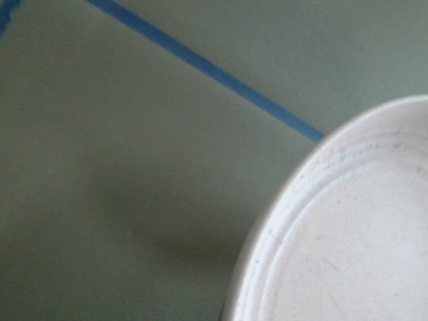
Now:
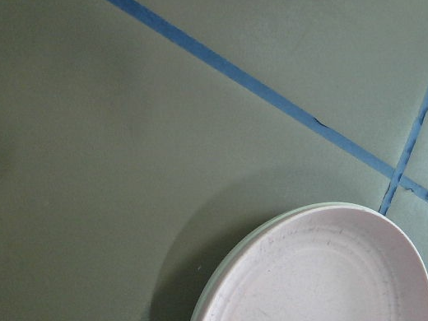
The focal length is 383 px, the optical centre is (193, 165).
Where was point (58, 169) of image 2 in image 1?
[107, 129]
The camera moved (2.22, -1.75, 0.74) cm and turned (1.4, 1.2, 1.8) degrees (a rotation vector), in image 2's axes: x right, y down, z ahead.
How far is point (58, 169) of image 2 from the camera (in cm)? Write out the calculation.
Match in image 1: (107, 129)
Lens distortion: small
Corrected for the turn = (107, 129) rotated by (-1.4, -1.2, -1.8) degrees = (98, 141)
Disparity in x = 98 - 58 = 40 px
Pixels from centre = 98 - 193 = -95 px
Depth = (focal length × move right - pixels from centre × move ahead) / disparity = (383 × 2.22 - (-95) × 0.74) / 40 = (850.26 - (-70.3)) / 40 = 920.56 / 40 = 23.0 cm
